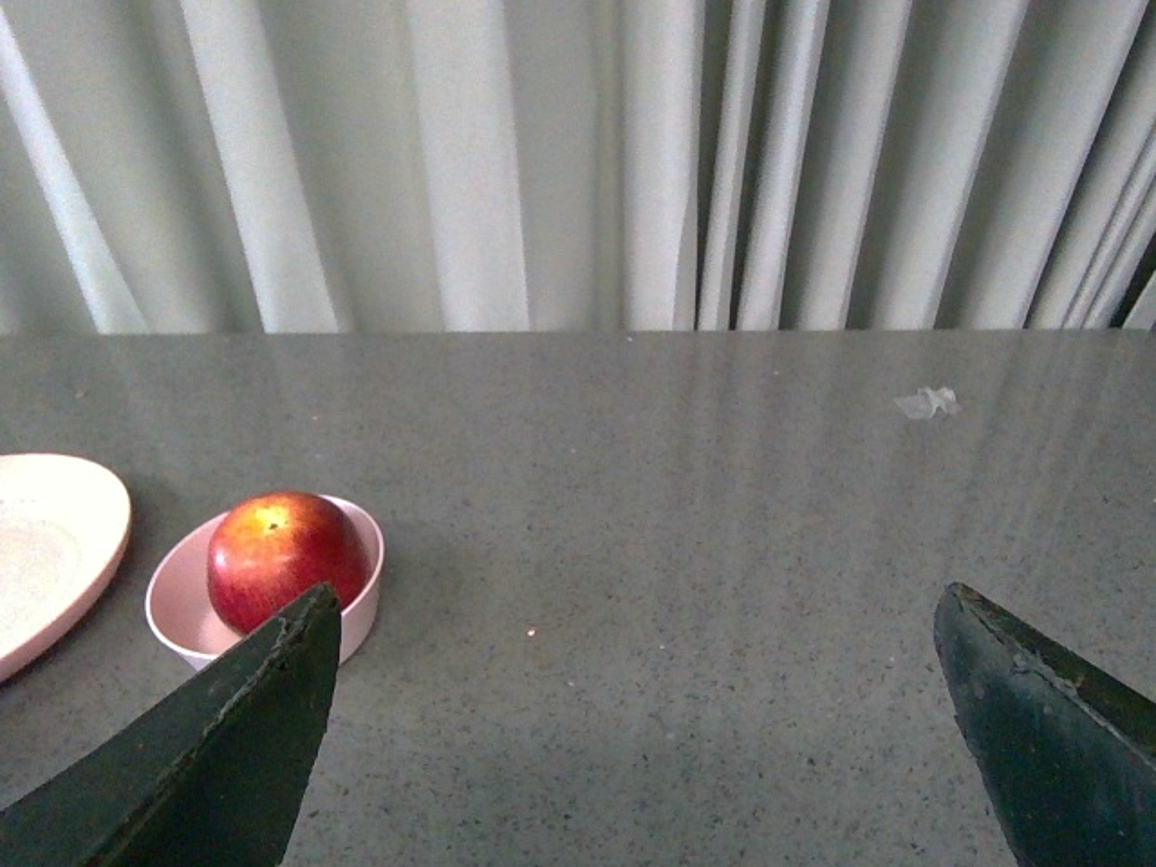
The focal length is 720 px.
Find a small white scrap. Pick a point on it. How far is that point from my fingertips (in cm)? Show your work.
Where the fingertips would meet: pixel (635, 603), depth ≈ 10.0 cm
Small white scrap: pixel (922, 405), depth ≈ 58.9 cm
Ahead = object depth − fingertip depth = 58.9 − 10.0 = 48.9 cm
Right of the fingertips ≈ 27.5 cm
Down from the fingertips ≈ -5.3 cm
Straight-line distance = √(ahead² + right² + down²) = √(48.9² + 27.5² + (-5.3)²) = 56.4 cm
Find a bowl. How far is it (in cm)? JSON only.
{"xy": [186, 624], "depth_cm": 37.1}
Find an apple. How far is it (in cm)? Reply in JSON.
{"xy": [282, 542], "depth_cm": 34.6}
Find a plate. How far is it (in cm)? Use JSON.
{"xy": [65, 510], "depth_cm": 47.2}
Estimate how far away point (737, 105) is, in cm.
57.9
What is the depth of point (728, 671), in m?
0.367
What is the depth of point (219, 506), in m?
0.482
